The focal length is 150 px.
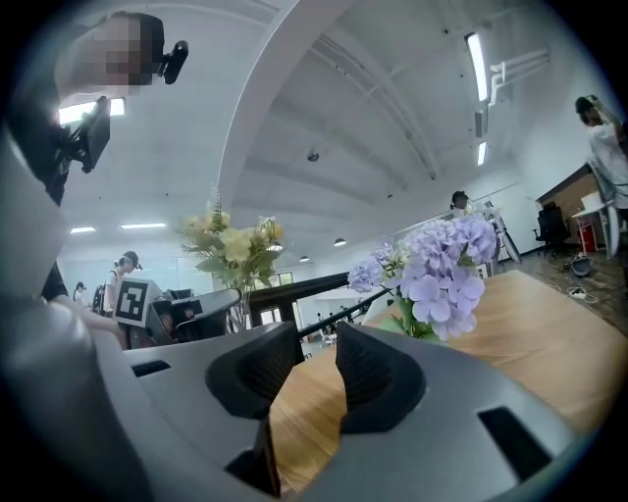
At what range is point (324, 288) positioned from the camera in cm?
79.1

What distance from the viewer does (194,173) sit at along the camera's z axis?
2.442 m

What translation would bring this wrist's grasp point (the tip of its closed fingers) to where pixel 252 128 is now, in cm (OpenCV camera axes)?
(-47.6, -97.3, 79.3)

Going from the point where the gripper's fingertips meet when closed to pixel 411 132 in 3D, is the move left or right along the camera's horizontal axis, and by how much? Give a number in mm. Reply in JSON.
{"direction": "right", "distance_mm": 2018}

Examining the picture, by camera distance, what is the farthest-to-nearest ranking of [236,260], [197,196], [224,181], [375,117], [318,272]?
[318,272], [197,196], [375,117], [224,181], [236,260]

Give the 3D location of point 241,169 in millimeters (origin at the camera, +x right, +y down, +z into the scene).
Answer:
(-740, -800, 1290)

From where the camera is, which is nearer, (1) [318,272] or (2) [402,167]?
(2) [402,167]

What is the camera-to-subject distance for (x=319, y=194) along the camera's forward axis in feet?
14.969

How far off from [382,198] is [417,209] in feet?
4.793

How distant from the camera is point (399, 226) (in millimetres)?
5605

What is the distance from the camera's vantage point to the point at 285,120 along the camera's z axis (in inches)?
78.96

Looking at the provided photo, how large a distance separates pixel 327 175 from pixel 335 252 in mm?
3939

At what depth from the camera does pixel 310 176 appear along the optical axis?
3677 millimetres

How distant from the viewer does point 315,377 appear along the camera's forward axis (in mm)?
316

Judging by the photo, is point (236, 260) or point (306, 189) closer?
point (236, 260)

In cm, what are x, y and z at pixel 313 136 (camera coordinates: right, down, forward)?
(-4.3, -217.9, 247.4)

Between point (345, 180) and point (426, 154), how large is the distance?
2359 millimetres

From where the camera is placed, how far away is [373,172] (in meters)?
3.865

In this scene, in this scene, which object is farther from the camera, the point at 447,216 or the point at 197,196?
the point at 447,216

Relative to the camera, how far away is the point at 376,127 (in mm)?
2379

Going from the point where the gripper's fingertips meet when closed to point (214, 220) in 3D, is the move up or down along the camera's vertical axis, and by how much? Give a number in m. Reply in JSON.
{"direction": "up", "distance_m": 0.101}

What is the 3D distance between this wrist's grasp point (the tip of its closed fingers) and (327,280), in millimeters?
730

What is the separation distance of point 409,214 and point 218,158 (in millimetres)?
6324

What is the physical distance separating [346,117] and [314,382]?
10.868 feet

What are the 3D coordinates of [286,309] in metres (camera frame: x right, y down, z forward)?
(-0.134, 0.273, 0.632)

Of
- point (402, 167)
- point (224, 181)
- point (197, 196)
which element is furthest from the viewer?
point (402, 167)

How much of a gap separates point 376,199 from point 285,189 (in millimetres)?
3695
